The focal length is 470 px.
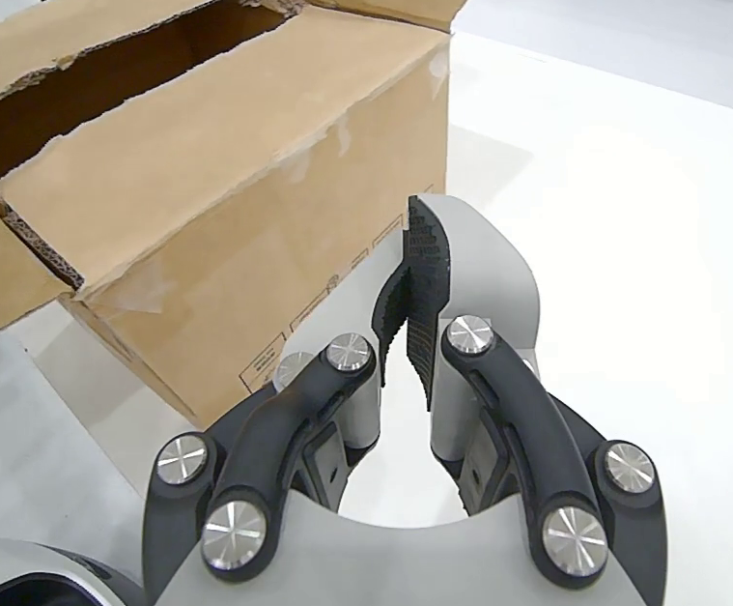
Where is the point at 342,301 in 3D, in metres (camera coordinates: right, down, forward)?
(-0.007, 0.000, 0.105)

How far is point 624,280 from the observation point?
0.331m

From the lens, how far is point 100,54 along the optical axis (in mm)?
376

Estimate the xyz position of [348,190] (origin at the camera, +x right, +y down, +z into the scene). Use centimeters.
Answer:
(-1.6, -6.2, 26.6)

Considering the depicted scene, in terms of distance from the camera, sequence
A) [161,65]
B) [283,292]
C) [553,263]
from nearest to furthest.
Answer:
[283,292] < [553,263] < [161,65]

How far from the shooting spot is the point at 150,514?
74mm

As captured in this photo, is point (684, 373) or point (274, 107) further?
point (684, 373)

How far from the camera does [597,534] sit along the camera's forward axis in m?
0.061

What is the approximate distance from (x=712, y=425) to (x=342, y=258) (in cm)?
24.8

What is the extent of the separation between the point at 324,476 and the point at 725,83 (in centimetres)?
197.6

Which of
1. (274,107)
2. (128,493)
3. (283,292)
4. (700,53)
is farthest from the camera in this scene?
(700,53)

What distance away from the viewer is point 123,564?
88.0 centimetres

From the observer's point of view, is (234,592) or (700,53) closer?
(234,592)

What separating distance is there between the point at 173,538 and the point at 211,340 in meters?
0.182

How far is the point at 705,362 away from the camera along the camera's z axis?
0.941 ft

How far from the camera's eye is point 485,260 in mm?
99

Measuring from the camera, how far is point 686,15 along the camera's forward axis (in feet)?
5.507

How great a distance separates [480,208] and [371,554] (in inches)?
13.95

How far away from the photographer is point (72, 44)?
298 mm

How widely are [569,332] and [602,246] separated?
88mm

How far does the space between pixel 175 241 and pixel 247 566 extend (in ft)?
0.521

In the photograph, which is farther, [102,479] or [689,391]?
[102,479]

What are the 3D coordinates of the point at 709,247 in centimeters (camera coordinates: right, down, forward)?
(26.7, -3.7, 33.7)
